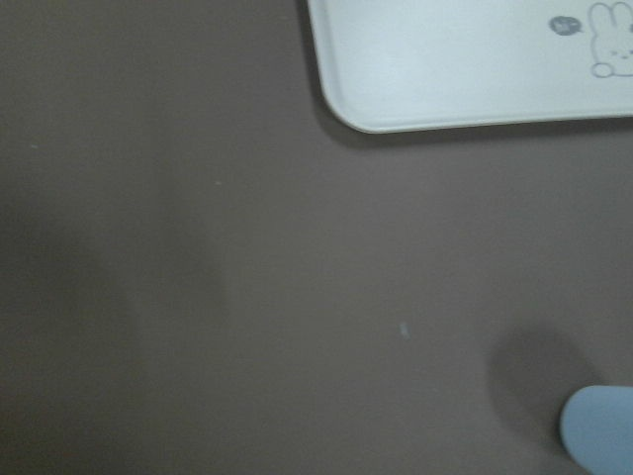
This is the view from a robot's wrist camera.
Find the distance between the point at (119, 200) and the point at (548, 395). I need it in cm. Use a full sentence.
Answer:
The distance separating the point at (119, 200) and the point at (548, 395) is roughly 30.9 centimeters.
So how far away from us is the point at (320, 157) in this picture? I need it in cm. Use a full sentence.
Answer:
Along the camera's viewing axis, the point at (320, 157) is 31.0 centimeters out.
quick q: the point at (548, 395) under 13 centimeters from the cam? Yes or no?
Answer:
No
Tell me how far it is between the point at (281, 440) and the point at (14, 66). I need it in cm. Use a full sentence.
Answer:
The direct distance between the point at (281, 440) and the point at (14, 66) works out to 29.4 centimeters.
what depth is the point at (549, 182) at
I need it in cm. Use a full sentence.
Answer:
The estimated depth of the point at (549, 182) from the camera is 32.5 centimeters.
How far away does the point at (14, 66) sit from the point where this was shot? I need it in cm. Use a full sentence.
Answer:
The point at (14, 66) has a depth from the camera of 29.5 centimeters.
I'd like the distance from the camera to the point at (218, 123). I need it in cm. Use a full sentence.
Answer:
Measured from the camera, the point at (218, 123) is 30.6 centimeters away.
